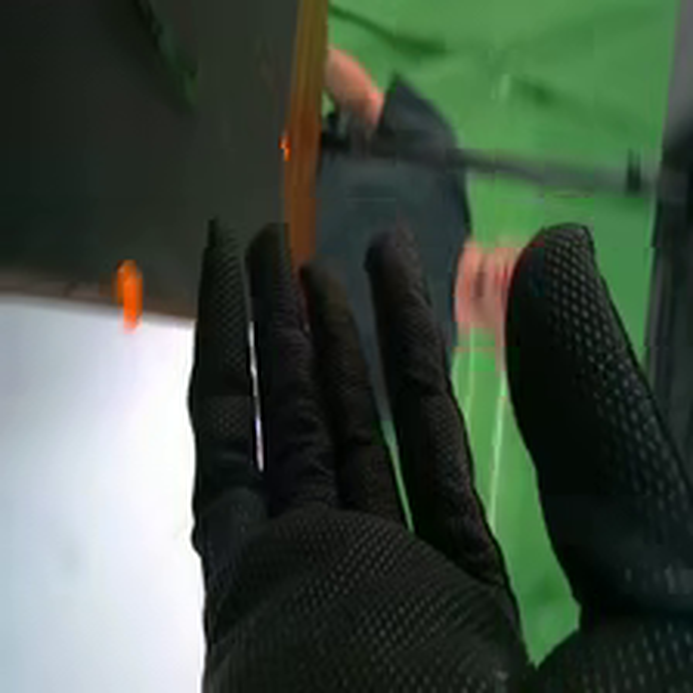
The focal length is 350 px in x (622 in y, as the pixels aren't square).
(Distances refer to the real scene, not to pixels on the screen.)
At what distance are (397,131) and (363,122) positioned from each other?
9.8 centimetres

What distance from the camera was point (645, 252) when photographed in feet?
4.257

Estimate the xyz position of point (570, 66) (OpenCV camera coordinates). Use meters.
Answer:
(0.918, -0.650, 1.439)

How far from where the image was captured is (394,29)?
55.89 inches

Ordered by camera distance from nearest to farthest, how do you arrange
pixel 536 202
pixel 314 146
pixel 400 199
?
pixel 314 146 < pixel 400 199 < pixel 536 202

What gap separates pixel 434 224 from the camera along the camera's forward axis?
0.899 metres

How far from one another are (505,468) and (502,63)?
925mm

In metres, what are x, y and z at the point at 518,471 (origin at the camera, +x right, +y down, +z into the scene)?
(0.659, 0.281, 1.363)

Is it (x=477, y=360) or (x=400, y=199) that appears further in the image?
(x=477, y=360)

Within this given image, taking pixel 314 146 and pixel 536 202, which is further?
pixel 536 202

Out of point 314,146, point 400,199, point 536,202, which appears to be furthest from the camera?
point 536,202

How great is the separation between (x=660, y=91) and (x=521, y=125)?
578 mm

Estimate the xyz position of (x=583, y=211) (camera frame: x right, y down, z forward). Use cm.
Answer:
(88.8, -28.4, 132.1)

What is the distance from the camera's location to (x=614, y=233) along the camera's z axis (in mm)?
1308

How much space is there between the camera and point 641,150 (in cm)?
142.0

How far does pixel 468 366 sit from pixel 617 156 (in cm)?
78.6

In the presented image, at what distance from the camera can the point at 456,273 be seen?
91.5 cm

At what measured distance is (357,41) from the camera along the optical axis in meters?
1.442

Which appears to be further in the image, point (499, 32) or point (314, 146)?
point (499, 32)

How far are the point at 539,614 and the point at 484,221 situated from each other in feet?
2.896

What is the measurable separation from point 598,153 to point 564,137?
0.144m

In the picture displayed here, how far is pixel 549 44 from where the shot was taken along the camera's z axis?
1.439 m

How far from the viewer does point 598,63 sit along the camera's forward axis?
1440 mm
